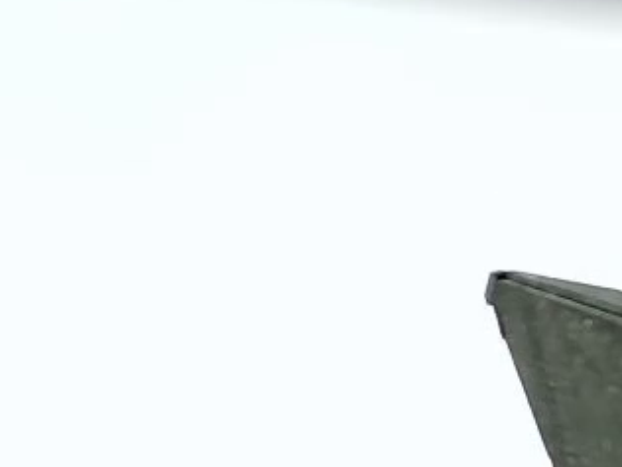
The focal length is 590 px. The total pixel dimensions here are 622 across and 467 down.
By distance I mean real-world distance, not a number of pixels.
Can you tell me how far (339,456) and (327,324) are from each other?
5.2 centimetres

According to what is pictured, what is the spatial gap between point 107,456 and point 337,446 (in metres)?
0.070

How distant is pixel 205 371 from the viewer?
196 mm

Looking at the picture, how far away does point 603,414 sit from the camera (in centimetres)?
7.5

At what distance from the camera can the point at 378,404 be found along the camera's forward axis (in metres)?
0.193

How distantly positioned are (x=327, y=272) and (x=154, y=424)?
3.59 inches

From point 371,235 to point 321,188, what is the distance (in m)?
0.036

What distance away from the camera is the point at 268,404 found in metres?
0.188

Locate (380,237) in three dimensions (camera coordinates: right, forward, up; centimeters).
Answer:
(2.9, 25.5, -0.2)

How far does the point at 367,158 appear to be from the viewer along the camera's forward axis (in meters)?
0.296

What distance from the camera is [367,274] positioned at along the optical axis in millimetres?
238

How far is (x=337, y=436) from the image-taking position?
183mm

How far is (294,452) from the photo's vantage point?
0.581 feet

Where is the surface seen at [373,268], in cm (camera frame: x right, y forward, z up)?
(2.4, 24.0, -1.4)

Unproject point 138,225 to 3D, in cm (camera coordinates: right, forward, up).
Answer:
(-7.3, 24.6, 0.4)

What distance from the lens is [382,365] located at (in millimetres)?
205
